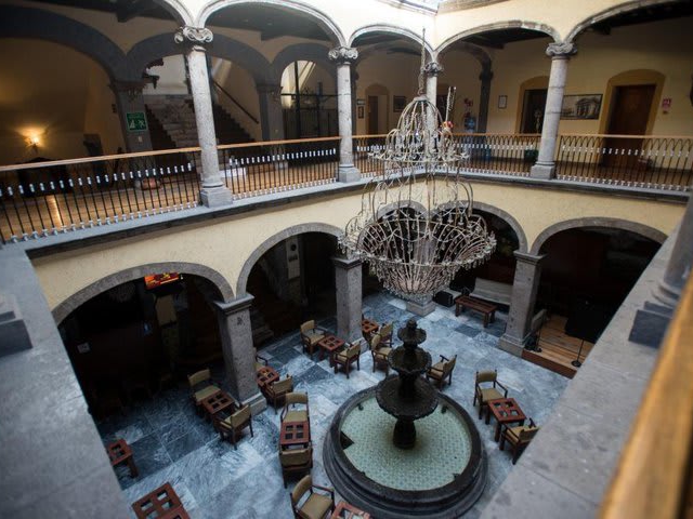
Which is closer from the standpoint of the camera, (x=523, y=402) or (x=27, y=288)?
(x=27, y=288)

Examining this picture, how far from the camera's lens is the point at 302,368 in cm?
988

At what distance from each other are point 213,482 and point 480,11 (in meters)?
10.7

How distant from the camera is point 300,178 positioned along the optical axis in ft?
29.4

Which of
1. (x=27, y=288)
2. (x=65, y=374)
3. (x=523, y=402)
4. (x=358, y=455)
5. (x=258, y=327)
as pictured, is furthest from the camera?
(x=258, y=327)

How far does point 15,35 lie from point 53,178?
446 centimetres

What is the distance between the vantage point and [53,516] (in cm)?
172

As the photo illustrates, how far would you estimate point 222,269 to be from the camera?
7.46 m

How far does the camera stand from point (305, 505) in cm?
601

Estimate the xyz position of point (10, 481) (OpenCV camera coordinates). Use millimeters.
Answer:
(-1466, 970, 1852)

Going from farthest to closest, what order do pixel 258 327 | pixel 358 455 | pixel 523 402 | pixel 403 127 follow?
pixel 258 327, pixel 523 402, pixel 358 455, pixel 403 127

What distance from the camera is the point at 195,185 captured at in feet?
29.4

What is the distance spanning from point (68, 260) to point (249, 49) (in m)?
6.73

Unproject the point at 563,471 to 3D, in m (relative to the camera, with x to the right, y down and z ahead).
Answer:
(1.12, 1.10, 2.21)

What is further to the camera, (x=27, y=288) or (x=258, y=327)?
(x=258, y=327)

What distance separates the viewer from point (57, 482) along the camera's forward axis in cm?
185

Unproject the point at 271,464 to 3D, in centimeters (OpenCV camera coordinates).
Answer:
(-129, 350, 728)

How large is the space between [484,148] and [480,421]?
6350 millimetres

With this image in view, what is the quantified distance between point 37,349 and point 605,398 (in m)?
3.65

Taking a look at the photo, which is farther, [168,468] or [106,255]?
[168,468]

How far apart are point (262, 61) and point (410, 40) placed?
12.1 feet

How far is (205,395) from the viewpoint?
8314mm

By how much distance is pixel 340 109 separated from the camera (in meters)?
8.55
